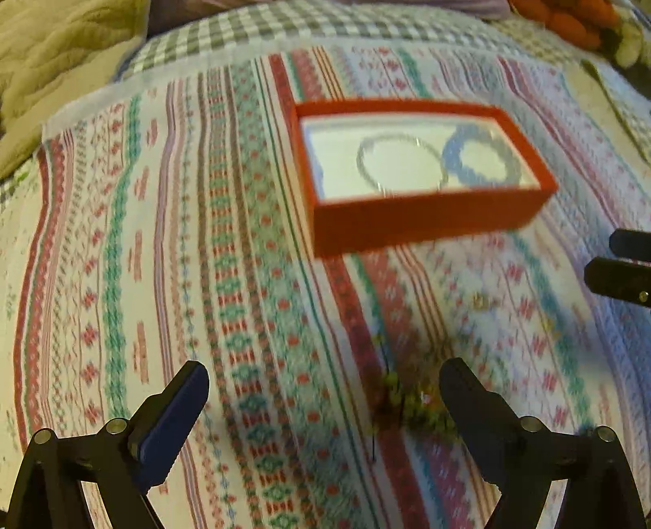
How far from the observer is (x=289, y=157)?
21.5cm

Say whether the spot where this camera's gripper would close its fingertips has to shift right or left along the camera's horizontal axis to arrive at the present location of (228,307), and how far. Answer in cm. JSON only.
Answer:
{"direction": "left", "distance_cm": 5.6}

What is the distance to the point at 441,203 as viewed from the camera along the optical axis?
0.499 feet

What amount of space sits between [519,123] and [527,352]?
0.900 ft

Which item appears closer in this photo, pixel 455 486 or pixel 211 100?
pixel 455 486

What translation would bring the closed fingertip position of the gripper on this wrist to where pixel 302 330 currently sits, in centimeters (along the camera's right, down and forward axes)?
(-1.2, -0.2, 3.1)

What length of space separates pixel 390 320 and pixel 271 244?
0.088 m

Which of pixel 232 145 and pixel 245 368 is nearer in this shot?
pixel 245 368

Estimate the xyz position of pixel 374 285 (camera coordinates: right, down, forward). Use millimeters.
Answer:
(30, 8, 174)

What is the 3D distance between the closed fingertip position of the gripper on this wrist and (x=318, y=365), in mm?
28

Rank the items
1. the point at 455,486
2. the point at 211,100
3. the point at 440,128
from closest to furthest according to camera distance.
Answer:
the point at 455,486 < the point at 440,128 < the point at 211,100

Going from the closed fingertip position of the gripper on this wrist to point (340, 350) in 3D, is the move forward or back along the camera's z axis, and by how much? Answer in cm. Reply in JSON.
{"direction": "forward", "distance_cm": 2.7}

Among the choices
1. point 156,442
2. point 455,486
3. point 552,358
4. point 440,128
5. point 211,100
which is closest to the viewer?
point 156,442

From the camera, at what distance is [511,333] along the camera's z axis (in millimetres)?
158

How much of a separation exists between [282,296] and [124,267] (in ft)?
0.405

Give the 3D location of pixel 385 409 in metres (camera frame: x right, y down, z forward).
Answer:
(0.033, 0.073, 0.142)

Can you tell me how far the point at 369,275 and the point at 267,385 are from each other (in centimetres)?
8.8

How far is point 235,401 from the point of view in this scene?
0.469 ft

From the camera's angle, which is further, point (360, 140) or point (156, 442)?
point (360, 140)

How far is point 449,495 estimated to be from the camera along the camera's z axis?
0.117 meters

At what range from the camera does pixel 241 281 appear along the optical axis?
173 mm

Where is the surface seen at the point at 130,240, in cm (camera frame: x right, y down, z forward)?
(-14.8, -2.4, 18.7)

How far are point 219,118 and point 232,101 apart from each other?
0.94 inches

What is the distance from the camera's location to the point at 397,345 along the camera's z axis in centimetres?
15.8

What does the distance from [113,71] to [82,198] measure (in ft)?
0.822

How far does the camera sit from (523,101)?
0.271 m

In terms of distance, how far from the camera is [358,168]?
173mm
